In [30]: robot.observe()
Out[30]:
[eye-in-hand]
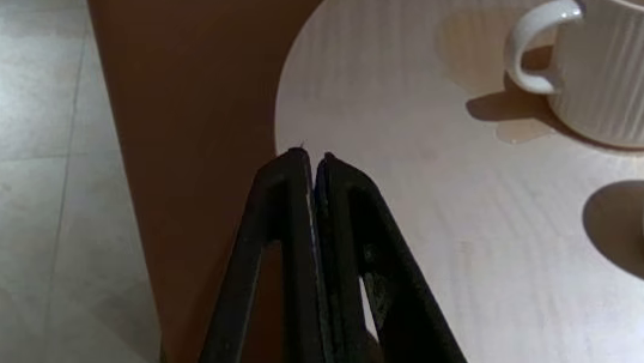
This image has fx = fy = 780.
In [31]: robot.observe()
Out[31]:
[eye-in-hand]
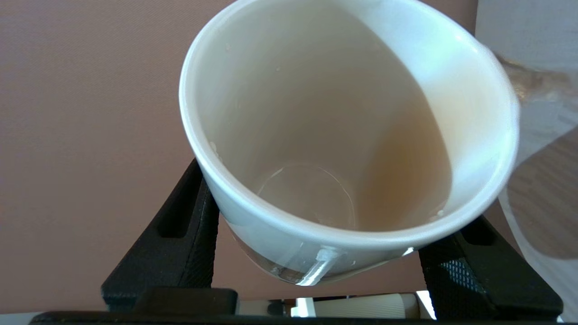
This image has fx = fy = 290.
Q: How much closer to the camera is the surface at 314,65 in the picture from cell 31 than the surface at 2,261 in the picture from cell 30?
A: 50.1 inches
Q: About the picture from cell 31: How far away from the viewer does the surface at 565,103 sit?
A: 9.2 inches
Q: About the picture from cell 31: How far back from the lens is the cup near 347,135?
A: 6.2 inches
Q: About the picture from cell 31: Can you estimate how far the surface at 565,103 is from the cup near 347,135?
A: 8.2 inches
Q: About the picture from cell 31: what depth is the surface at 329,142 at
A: 6.5 inches
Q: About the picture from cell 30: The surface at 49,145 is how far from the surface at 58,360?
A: 21.6 inches
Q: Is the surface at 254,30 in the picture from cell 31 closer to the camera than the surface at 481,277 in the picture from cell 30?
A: yep
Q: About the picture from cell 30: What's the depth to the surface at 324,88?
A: 21.9 inches
